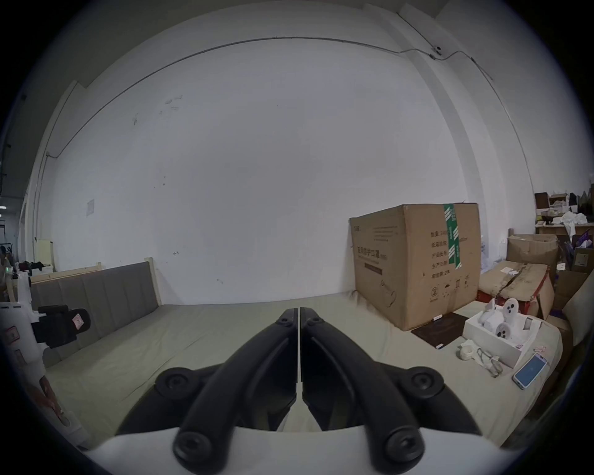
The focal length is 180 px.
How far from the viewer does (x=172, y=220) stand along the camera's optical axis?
108.7 centimetres

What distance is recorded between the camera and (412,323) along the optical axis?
1.797 feet

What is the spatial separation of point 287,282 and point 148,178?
55.66 inches

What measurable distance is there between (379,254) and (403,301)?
26.3 cm

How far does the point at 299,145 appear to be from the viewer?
1128 mm

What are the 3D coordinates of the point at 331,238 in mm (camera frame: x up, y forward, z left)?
(-7, 1149, -229)

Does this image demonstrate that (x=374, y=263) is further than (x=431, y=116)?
No

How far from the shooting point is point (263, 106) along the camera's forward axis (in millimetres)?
1109

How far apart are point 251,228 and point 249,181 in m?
0.312

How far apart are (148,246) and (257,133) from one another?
48.40 inches

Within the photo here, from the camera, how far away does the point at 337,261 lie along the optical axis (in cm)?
115.3

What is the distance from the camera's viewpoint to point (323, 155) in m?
1.137

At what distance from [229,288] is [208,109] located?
1.432 m

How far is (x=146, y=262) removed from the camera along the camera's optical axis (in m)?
1.001

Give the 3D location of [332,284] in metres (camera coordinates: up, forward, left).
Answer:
(-0.321, 1.152, -0.241)

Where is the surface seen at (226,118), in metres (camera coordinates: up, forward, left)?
(0.934, 1.095, 0.552)

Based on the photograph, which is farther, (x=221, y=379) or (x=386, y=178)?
(x=386, y=178)

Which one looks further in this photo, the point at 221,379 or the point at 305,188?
the point at 305,188

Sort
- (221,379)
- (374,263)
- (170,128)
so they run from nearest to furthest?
(221,379), (374,263), (170,128)

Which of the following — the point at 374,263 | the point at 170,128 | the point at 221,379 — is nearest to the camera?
the point at 221,379

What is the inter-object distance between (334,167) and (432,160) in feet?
3.261

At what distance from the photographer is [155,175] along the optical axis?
1070 mm

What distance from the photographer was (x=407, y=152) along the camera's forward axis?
1.170 meters
